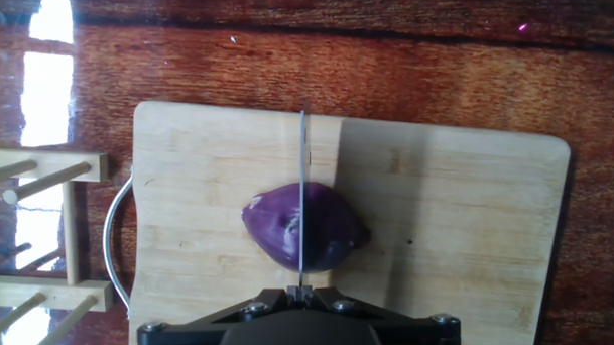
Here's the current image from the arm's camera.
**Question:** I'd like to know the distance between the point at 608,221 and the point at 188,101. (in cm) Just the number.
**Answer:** 35.5

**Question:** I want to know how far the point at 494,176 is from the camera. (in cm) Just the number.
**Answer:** 35.2

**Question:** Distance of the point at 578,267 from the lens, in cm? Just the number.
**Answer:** 38.1

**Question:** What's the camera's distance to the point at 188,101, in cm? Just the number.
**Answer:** 36.4

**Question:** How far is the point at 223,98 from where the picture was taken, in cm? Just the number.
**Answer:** 36.3

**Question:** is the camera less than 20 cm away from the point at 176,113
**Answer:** no

